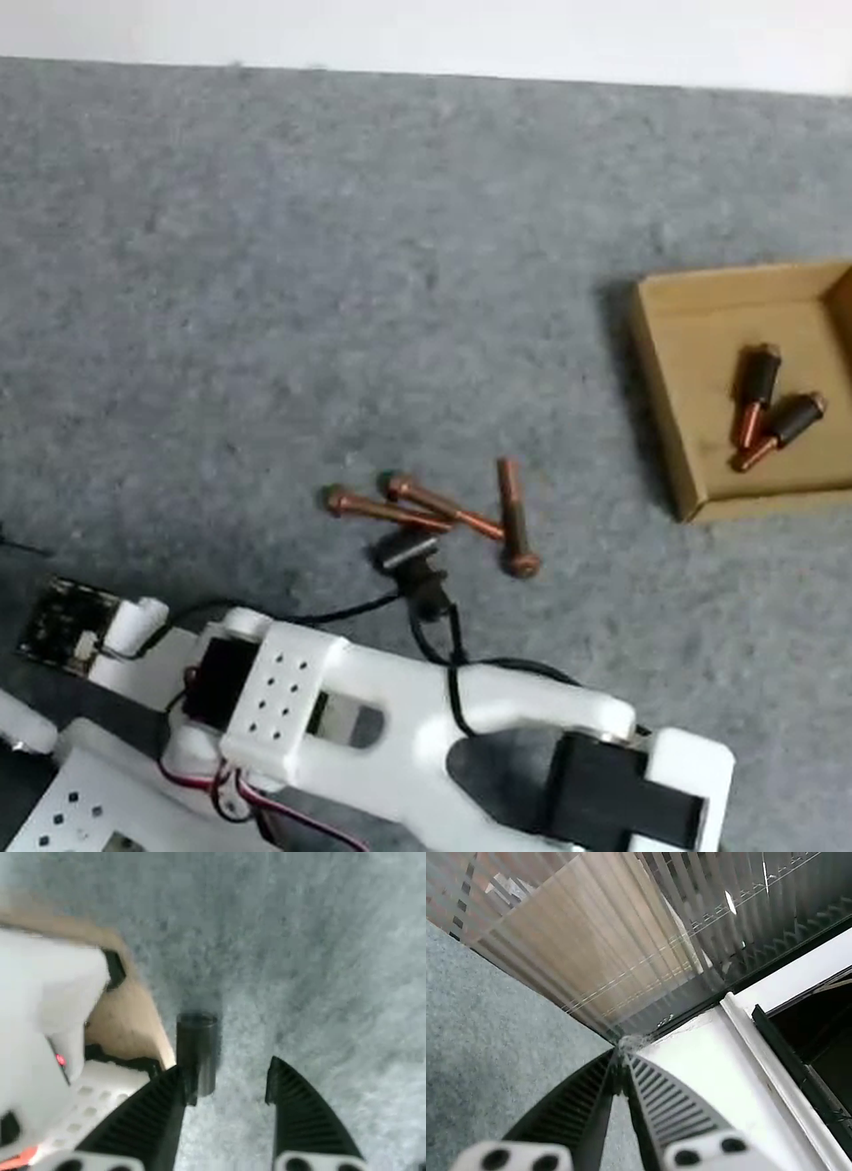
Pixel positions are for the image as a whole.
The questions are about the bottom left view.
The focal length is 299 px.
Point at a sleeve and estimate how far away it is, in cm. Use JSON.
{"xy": [198, 1050], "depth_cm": 12.7}
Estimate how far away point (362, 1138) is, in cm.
14.7
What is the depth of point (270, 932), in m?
0.125
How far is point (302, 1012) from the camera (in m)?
0.133
